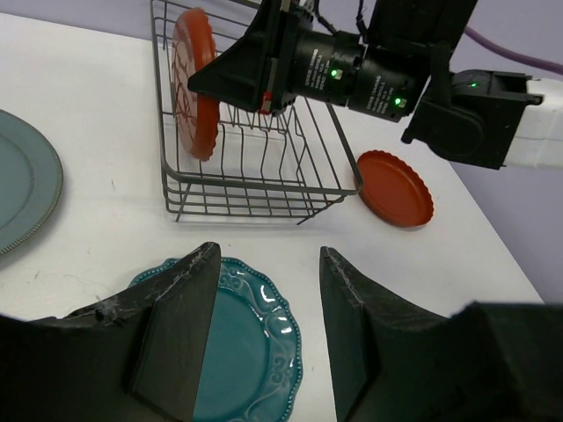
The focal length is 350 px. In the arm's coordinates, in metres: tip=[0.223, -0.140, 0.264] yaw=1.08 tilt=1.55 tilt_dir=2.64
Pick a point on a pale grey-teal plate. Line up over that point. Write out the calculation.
Pale grey-teal plate: pixel (30, 163)
Where the gripper would land: (164, 378)
Error right in the picture ≈ -0.191 m
Error up in the picture ≈ 0.197 m
Picture right, in the arm's axes = (cos(yaw), sin(yaw)) = (cos(1.08), sin(1.08)) = (0.471, 0.882)
Picture up, in the arm's axes = (-sin(yaw), cos(yaw)) = (-0.882, 0.471)
Move = error right × picture right + error up × picture up = -0.191 × (0.471, 0.882) + 0.197 × (-0.882, 0.471) = (-0.264, -0.076) m
Goal = tip + move = (0.223, -0.140) + (-0.264, -0.076) = (-0.041, -0.216) m
Length of the move = √((-0.264)² + (-0.076)²) = 0.275 m
Already lined up (within 0.02 m)? 0.275 ≥ 0.02, so no
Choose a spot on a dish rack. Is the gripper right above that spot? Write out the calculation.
Dish rack: pixel (274, 167)
Where the gripper would land: (164, 378)
Error right in the picture ≈ 0.104 m
Error up in the picture ≈ 0.321 m
Picture right, in the arm's axes = (cos(yaw), sin(yaw)) = (cos(1.08), sin(1.08)) = (0.471, 0.882)
Picture up, in the arm's axes = (-sin(yaw), cos(yaw)) = (-0.882, 0.471)
Move = error right × picture right + error up × picture up = 0.104 × (0.471, 0.882) + 0.321 × (-0.882, 0.471) = (-0.234, 0.243) m
Goal = tip + move = (0.223, -0.140) + (-0.234, 0.243) = (-0.011, 0.103) m
Length of the move = √((-0.234)² + 0.243²) = 0.337 m
Lined up (within 0.02 m)? 0.337 ≥ 0.02, so no
